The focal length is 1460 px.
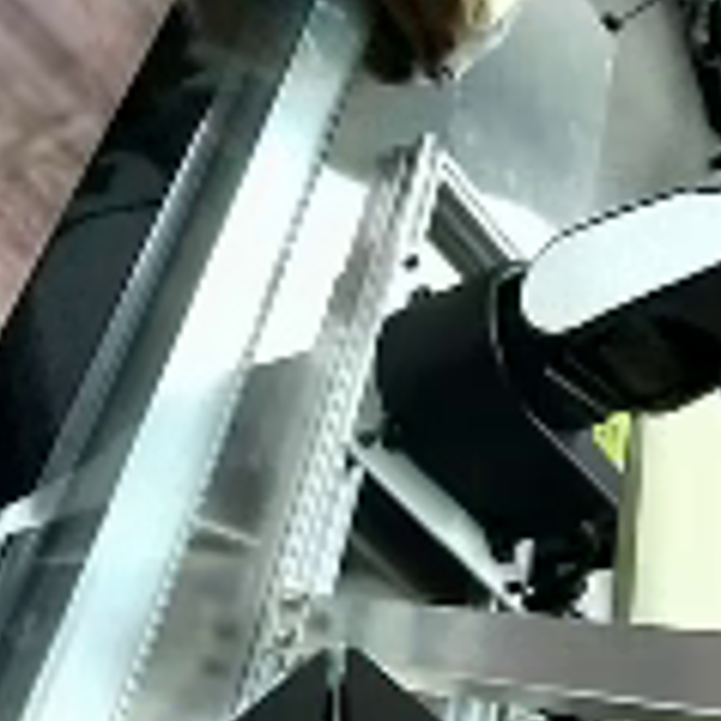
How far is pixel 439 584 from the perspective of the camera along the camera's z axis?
29.62 inches

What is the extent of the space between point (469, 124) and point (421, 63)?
0.055m

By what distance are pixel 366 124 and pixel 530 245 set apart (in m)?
0.166

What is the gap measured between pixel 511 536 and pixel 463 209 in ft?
0.706

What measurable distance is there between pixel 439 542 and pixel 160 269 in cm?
19.7

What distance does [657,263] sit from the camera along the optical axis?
0.629 metres

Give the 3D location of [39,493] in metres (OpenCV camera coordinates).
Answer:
(-0.126, 0.052, 0.567)

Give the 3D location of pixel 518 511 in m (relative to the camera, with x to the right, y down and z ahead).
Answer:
(0.081, 0.078, 0.743)

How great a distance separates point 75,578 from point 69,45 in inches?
9.66

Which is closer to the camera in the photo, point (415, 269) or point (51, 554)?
point (51, 554)

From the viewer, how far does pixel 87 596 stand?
1.827 feet

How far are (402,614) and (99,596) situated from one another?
120 millimetres

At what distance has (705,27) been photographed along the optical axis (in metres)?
3.438

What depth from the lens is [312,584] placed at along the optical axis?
635mm

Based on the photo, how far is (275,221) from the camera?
735mm

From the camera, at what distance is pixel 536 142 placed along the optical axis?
101.6 cm

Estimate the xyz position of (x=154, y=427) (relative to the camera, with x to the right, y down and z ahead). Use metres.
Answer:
(-0.087, 0.028, 0.617)

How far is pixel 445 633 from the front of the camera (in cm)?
54.9

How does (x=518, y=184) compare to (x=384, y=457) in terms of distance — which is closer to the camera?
(x=384, y=457)

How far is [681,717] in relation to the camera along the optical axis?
1.501 ft
